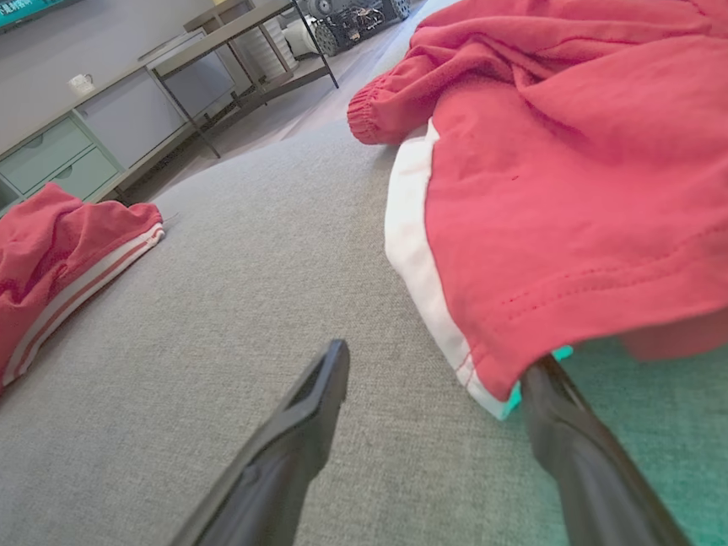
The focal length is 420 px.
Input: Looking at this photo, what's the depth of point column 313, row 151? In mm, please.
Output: 353 mm
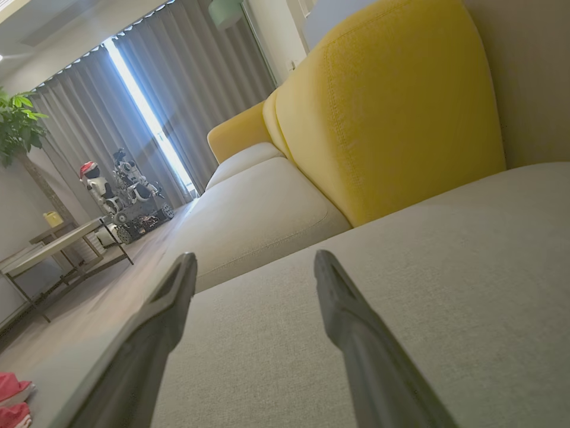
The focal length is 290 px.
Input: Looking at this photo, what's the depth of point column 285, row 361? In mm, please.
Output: 274 mm
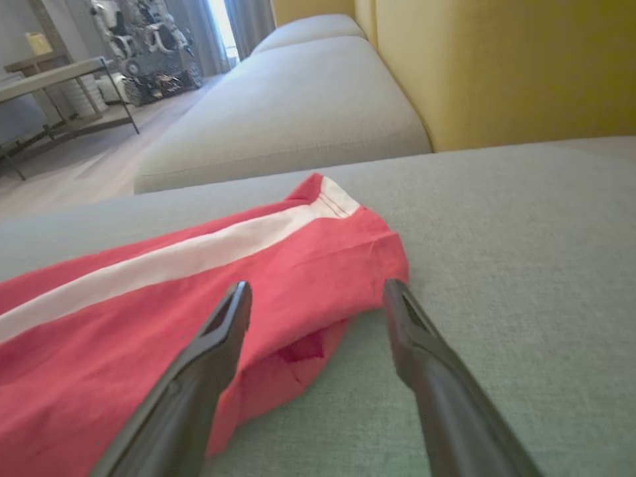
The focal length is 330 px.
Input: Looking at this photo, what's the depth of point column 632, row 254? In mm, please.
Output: 200 mm
